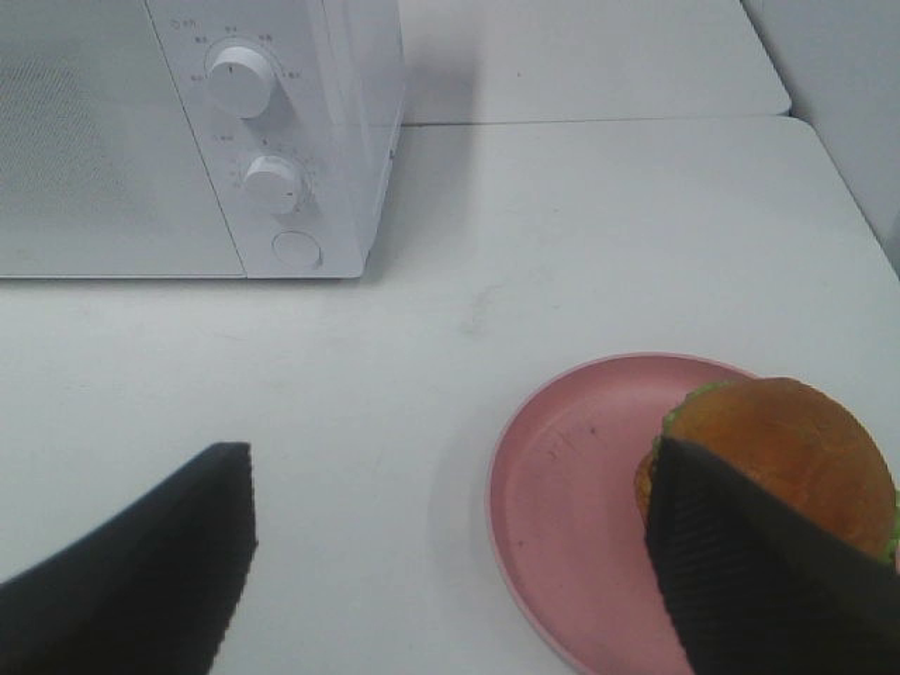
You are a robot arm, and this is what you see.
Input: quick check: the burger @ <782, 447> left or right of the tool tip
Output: The burger @ <782, 447>? right.
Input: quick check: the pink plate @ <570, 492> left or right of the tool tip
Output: The pink plate @ <570, 492>? right.
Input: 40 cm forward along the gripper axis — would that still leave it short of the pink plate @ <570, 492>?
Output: No.
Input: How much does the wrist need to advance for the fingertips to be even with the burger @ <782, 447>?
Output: 16.6 cm ahead.
